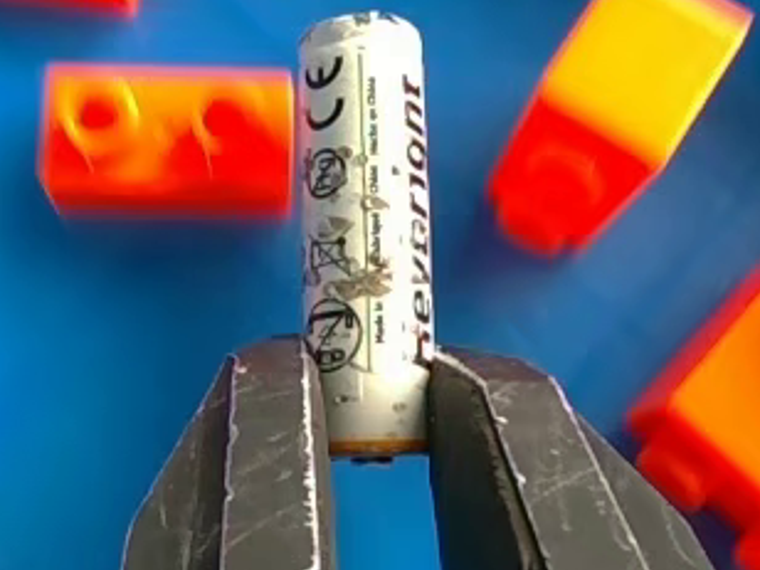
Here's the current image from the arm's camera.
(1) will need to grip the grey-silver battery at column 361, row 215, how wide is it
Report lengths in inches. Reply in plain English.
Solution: Measured across, the grey-silver battery at column 361, row 215 comes to 0.5 in.
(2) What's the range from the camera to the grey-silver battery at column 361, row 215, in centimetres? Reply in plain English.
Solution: The camera sees the grey-silver battery at column 361, row 215 at a depth of 10.2 cm.
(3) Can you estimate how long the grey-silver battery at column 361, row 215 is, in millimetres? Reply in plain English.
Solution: Measured along its longest side, the grey-silver battery at column 361, row 215 is about 48 mm.
